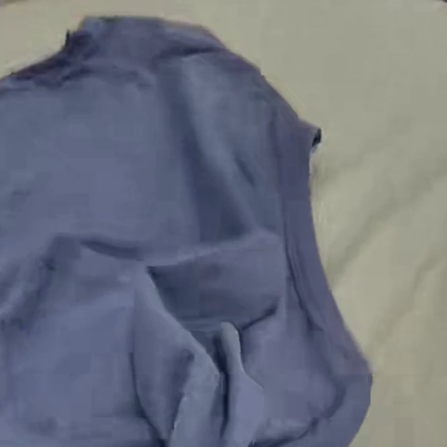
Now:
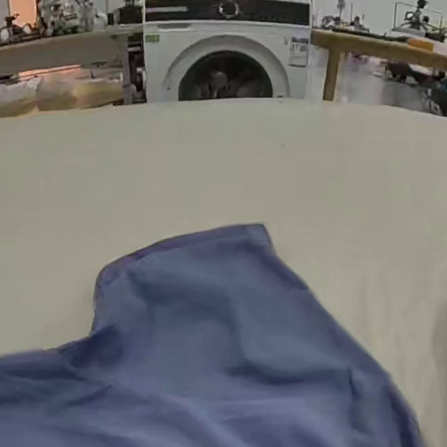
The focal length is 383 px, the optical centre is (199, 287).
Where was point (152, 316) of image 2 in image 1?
[92, 102]
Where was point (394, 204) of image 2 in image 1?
[329, 40]
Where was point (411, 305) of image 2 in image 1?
[310, 96]
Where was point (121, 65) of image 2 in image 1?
out of view
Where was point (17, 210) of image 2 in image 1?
[4, 60]
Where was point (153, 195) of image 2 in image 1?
hidden
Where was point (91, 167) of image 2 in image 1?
[68, 27]
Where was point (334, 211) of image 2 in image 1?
[267, 42]
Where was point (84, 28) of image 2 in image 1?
out of view
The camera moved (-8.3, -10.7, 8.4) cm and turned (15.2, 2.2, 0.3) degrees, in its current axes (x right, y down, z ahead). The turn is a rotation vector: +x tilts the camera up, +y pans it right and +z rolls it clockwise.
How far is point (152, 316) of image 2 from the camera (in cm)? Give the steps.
Match in image 1: (92, 102)
Lens distortion: too large to triangulate
Estimated depth ≈ 28.5 cm
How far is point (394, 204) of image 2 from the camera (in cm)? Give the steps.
Match in image 1: (329, 40)
Lens distortion: too large to triangulate
Estimated depth ≈ 42.5 cm
